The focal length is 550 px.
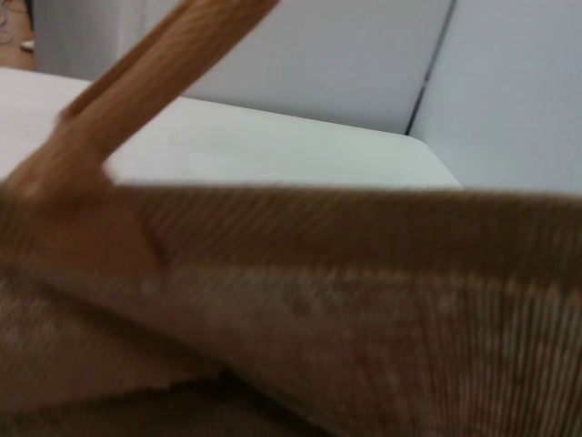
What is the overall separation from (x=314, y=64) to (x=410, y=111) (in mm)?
170

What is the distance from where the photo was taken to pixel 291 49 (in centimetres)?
75.4

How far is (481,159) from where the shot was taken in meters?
0.67

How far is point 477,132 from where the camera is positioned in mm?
682

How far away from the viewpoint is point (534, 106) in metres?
0.57

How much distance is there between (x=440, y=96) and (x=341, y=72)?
142 millimetres

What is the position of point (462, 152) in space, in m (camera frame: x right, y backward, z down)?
(0.213, -0.712, -0.087)

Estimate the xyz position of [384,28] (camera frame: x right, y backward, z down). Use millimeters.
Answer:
(116, -742, -256)

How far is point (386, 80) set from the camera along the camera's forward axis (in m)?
0.80

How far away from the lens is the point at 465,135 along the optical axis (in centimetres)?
70.8

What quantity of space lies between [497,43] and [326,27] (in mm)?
223

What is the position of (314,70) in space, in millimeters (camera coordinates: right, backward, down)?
(24, -776, -210)

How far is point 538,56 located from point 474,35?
0.14 m

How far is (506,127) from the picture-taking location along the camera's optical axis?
2.052 feet

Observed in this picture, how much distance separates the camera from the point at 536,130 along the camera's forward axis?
567 mm

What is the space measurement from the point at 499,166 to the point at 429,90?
0.707 ft

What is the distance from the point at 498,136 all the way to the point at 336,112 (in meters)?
0.25

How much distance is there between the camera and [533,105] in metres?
0.57
